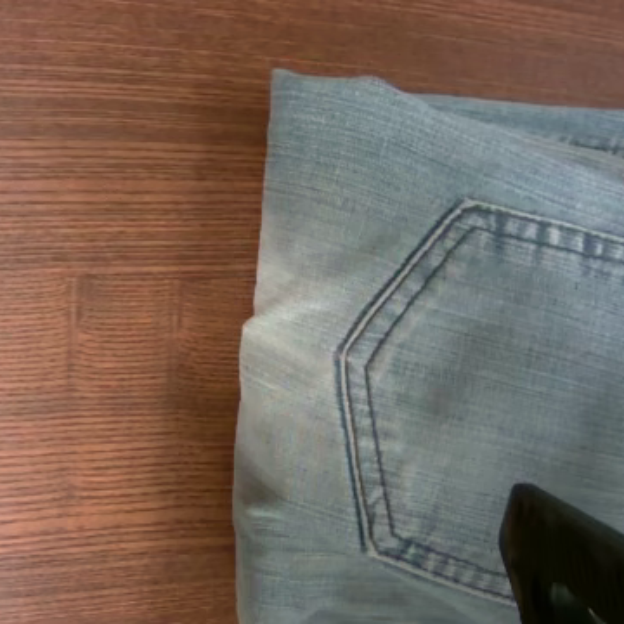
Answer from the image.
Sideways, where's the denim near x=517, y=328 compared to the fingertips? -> right by 9 cm
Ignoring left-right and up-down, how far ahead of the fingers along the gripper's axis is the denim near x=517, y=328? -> 9 cm
